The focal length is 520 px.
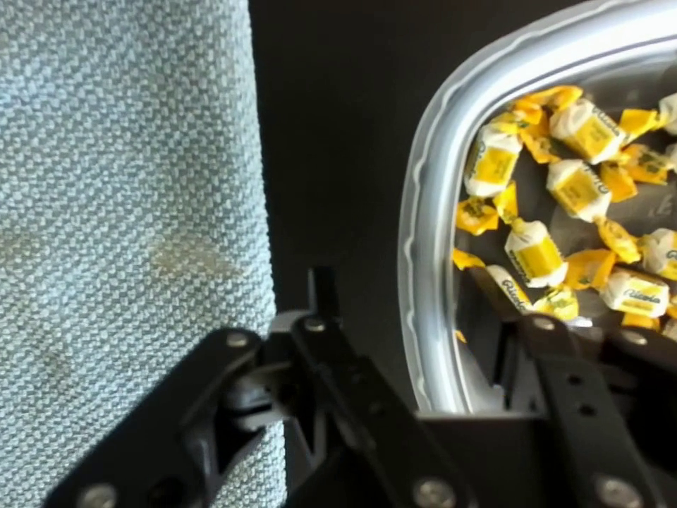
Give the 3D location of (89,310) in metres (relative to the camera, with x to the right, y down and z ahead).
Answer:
(-0.103, 0.023, 0.208)

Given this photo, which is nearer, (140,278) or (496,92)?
(496,92)

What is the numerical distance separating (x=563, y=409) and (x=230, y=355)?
65 millimetres

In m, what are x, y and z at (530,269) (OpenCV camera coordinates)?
(0.073, 0.006, 0.203)

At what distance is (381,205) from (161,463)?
0.14 metres

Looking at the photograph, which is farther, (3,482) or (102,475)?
(3,482)

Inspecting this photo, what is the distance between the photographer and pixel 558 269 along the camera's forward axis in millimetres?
201

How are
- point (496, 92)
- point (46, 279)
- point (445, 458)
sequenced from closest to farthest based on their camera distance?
point (445, 458) → point (496, 92) → point (46, 279)

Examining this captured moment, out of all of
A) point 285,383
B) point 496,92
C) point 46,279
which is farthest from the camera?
point 46,279

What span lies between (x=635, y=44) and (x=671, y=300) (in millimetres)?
98

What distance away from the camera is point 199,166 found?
0.634ft

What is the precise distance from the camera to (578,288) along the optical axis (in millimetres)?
209

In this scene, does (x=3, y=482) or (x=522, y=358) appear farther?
(x=3, y=482)

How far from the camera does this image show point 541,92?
0.19 metres

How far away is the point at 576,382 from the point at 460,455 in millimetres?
28

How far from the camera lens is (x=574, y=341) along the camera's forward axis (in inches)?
4.82

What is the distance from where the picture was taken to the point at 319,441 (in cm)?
10.7

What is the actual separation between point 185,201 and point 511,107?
0.12 m

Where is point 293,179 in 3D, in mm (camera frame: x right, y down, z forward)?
(-18, -28, 197)

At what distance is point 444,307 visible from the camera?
0.598 ft

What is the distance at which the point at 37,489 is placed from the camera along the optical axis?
0.23 meters

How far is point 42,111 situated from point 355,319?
14.5cm

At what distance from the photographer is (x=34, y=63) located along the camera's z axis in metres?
0.18
